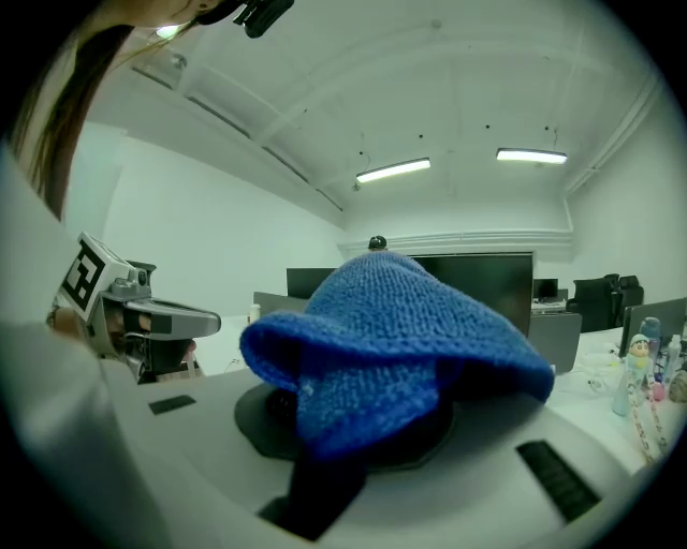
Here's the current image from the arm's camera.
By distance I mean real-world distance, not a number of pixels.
How far is it from point column 369, row 201 over to point column 312, row 180?
1.47 meters.
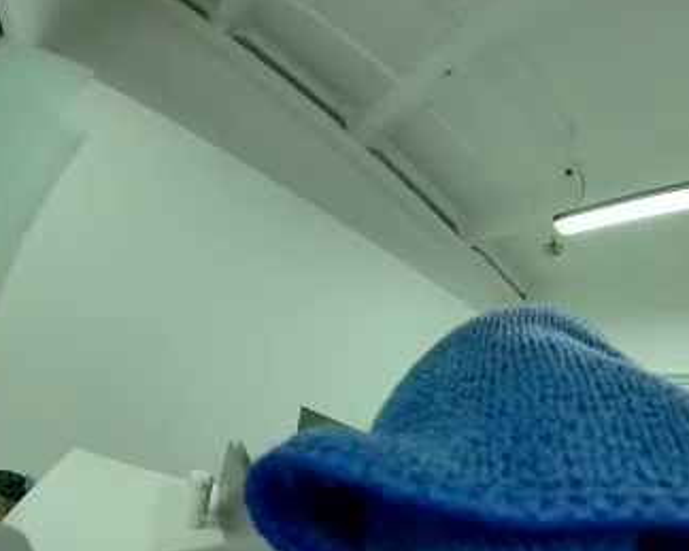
How far is it from point column 598, row 152 over to point column 456, row 211?
1.56 meters.
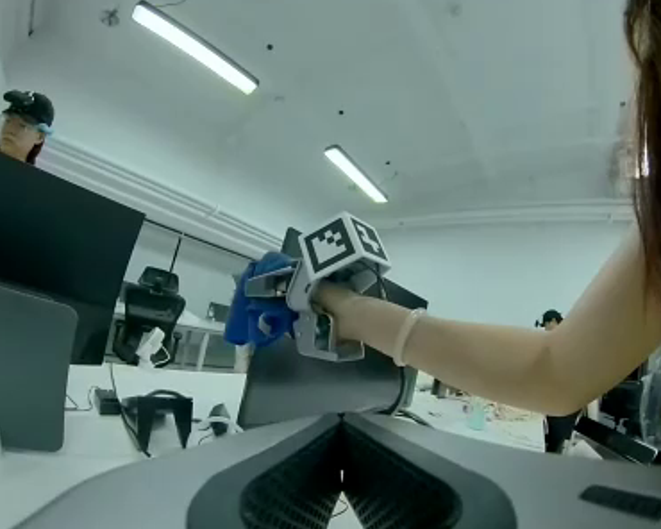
How far is it from point column 217, row 367 over to point column 188, row 84?
3.54 meters.
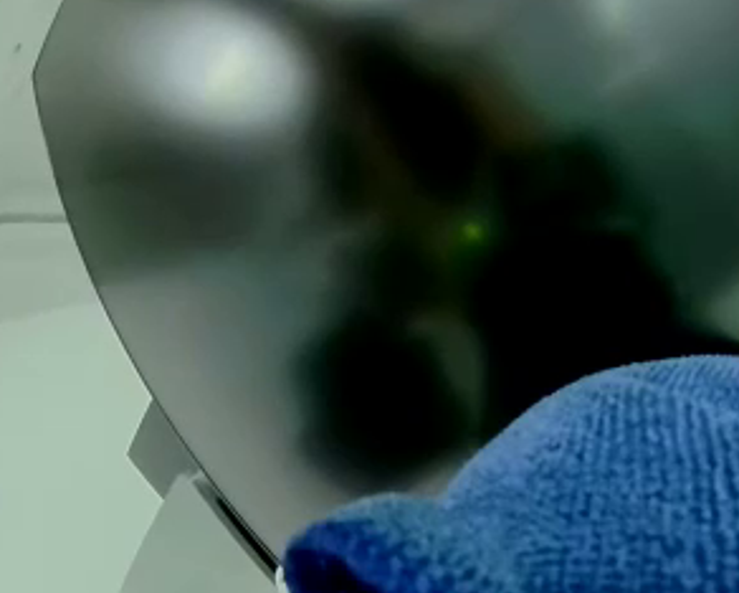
How far is it from point column 226, row 579 over to point column 221, row 277?
0.47 meters.
